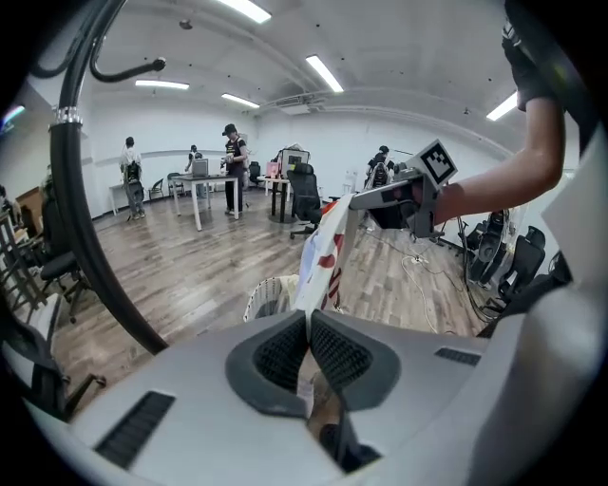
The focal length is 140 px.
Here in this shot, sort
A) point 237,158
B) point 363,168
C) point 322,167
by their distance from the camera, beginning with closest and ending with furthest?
point 237,158 → point 363,168 → point 322,167

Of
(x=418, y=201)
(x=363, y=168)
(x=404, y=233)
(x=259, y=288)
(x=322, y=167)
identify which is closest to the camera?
(x=418, y=201)

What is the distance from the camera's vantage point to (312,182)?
2.003 meters

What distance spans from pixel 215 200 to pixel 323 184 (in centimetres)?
313.3

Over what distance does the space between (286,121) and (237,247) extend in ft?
16.024

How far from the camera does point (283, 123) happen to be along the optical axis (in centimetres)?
409.2

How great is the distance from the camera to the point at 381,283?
1.361m

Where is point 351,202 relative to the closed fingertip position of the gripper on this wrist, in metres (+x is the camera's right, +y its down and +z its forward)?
(0.067, -0.119, 0.108)

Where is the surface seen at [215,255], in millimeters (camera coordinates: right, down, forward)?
(-963, 132, 1390)

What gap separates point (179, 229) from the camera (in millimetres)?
1785

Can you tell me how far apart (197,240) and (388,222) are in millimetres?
2044

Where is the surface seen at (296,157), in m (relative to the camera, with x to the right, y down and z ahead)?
(-0.125, -1.353, 2.033)

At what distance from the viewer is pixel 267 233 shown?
2.027m

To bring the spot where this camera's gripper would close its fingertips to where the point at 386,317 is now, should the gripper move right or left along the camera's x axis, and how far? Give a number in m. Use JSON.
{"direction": "right", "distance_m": 0.644}

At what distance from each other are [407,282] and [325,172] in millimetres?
3726

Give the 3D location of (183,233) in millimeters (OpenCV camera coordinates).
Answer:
(-1728, -138, 1687)

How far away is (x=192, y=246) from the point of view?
4.808ft

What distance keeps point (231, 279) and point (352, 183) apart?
3.772 m

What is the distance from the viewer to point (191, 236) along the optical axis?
1654 millimetres

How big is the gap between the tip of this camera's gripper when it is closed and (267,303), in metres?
0.668

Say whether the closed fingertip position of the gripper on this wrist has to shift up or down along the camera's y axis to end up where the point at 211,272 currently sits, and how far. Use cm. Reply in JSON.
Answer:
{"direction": "down", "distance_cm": 21.6}

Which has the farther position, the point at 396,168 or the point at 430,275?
the point at 430,275

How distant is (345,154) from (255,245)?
3617mm

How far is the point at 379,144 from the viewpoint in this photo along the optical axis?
306.7 cm

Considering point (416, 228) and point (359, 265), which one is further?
point (359, 265)

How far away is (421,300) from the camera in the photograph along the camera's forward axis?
1159 mm

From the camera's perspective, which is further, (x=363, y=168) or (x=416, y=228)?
(x=363, y=168)
